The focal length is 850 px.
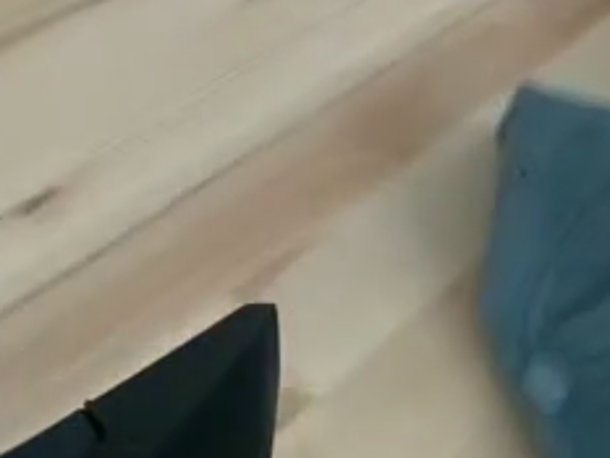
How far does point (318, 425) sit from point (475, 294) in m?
0.073

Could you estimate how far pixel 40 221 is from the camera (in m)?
0.264

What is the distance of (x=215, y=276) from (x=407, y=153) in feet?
0.284

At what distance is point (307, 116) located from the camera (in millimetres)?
305

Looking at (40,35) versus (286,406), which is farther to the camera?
(40,35)

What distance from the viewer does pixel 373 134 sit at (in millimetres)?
308

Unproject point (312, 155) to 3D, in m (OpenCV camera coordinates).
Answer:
(0.003, -0.026, 0.298)

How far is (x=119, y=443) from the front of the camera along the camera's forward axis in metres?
0.071

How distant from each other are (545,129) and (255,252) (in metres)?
0.105

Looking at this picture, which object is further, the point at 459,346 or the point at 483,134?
the point at 483,134

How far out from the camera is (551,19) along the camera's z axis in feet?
1.167

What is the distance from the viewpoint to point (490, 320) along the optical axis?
0.894ft

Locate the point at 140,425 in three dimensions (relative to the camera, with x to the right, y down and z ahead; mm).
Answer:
(-14, 17, 74)

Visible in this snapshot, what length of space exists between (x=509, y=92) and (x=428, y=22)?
44mm

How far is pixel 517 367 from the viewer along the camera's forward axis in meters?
0.266

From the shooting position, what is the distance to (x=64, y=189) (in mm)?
271

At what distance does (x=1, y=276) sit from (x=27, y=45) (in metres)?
0.083

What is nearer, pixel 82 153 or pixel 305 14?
pixel 82 153

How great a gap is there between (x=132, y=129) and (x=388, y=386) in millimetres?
118

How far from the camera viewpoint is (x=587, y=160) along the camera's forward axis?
0.898 ft

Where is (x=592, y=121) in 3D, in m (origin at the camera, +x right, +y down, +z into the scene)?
(0.098, -0.037, 0.280)
